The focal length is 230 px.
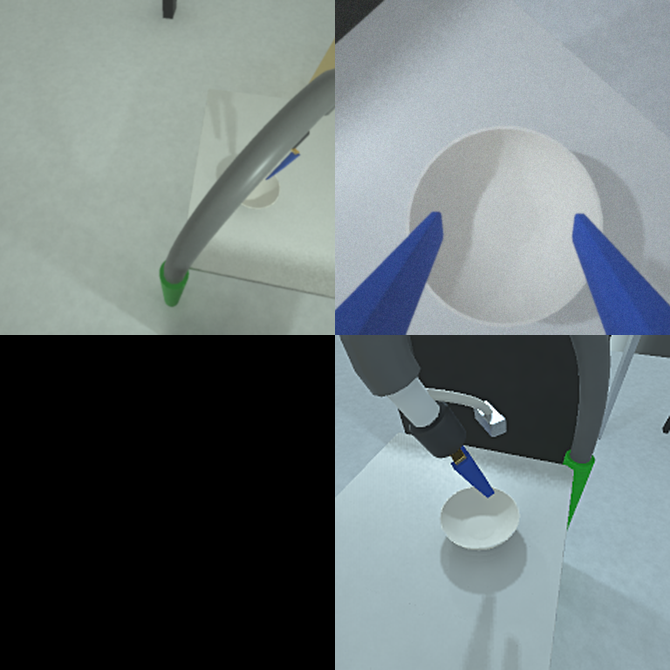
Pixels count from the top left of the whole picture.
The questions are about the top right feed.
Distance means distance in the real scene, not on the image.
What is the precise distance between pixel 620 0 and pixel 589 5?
0.578 ft

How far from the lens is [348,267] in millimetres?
265

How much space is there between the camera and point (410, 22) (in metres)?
0.295

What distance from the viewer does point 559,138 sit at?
27.5 centimetres

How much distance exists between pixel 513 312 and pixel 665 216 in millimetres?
199

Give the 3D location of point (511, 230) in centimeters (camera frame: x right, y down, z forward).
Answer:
(1.1, 7.1, 26.1)

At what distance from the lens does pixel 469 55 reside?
0.289 metres

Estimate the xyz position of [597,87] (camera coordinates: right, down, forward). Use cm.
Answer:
(11.6, -9.7, 28.1)

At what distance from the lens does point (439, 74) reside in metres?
0.287

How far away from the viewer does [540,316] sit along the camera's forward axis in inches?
7.98

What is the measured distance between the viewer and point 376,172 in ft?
0.904

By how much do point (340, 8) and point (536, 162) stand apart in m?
0.526

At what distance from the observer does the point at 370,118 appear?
28.3 centimetres

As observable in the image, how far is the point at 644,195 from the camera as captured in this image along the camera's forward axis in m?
0.265

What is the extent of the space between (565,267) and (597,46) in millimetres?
1320

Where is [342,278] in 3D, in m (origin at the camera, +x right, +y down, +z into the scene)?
(-0.177, 0.123, 0.263)

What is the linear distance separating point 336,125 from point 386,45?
4.51 inches
